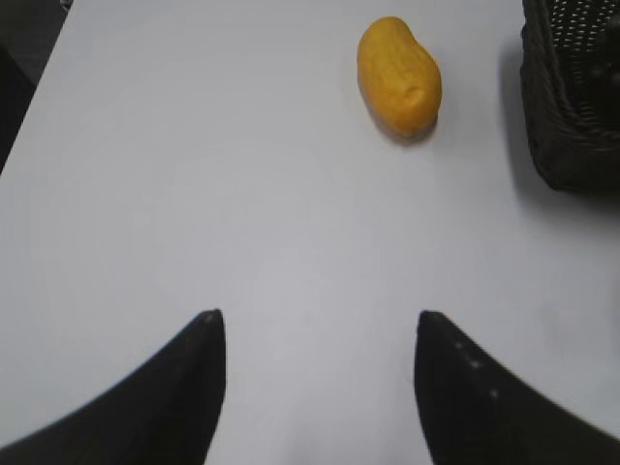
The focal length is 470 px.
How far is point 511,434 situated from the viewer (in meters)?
0.07

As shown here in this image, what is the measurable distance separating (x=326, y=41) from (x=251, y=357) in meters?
0.31

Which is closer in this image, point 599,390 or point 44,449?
point 44,449

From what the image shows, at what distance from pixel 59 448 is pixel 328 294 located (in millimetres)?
303

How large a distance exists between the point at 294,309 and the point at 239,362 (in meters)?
0.06

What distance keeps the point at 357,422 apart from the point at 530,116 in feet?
0.93

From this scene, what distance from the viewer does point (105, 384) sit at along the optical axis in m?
0.34

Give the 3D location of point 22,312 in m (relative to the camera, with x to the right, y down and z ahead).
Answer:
(-0.218, 0.070, 0.360)

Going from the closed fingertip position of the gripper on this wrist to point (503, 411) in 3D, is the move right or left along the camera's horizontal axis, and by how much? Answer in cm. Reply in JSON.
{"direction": "right", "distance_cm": 2.8}

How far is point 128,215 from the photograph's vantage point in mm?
395

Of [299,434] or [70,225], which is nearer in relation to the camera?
[299,434]

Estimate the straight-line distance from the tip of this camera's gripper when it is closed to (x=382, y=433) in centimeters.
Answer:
23.2

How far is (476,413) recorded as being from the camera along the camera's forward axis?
0.08 metres

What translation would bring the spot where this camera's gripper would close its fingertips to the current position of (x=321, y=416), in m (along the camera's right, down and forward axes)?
(0.003, 0.102, 0.205)

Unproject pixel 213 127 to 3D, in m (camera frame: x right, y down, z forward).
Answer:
(-0.090, -0.083, 0.432)

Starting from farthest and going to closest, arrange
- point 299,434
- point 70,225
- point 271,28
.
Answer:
point 271,28, point 70,225, point 299,434

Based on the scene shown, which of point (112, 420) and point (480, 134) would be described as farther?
point (480, 134)

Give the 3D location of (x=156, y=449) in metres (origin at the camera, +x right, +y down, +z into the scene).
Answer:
(-0.023, 0.035, 0.072)

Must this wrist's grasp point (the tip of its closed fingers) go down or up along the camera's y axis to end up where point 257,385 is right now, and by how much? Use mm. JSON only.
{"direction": "down", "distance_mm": 84}

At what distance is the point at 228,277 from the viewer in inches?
14.54

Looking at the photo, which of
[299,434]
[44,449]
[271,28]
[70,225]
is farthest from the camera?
[271,28]

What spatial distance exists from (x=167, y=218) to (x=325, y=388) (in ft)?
0.61

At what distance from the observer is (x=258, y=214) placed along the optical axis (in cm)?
39.3

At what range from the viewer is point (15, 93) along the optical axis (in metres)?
0.66

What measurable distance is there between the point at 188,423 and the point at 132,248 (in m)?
0.32

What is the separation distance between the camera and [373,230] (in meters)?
0.39

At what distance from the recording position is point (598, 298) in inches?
14.00
